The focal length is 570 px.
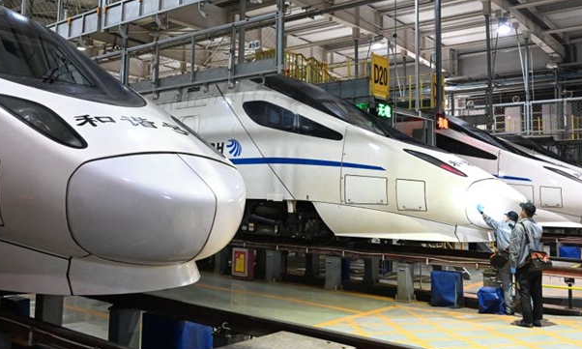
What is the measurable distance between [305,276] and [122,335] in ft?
17.3

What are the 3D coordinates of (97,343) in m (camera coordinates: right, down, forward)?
(-1.30, 1.13, 3.88)

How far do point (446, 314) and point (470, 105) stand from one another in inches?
838

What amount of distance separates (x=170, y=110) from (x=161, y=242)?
7198 millimetres

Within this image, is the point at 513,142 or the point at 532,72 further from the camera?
the point at 532,72

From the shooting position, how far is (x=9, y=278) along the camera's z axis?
150 inches

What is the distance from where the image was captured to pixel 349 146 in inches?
332

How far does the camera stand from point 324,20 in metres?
20.3

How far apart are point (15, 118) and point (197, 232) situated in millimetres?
1389

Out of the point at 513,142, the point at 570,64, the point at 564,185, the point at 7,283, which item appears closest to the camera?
the point at 7,283

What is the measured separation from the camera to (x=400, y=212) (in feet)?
26.8

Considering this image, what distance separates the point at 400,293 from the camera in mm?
8228

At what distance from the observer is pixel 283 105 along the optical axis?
9022mm

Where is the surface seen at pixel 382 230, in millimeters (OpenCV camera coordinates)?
(1319, 808, 8275)

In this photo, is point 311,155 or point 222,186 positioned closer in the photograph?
point 222,186

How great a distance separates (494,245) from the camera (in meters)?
8.51

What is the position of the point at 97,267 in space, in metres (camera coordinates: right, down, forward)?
(-1.24, 0.59, 3.70)

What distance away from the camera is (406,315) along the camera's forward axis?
7.15 meters

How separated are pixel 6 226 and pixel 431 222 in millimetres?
5826

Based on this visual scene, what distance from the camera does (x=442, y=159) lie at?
8.46m

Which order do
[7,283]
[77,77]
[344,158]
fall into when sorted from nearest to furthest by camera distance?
[7,283], [77,77], [344,158]

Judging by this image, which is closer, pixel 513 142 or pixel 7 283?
pixel 7 283

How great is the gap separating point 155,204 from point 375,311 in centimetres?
461
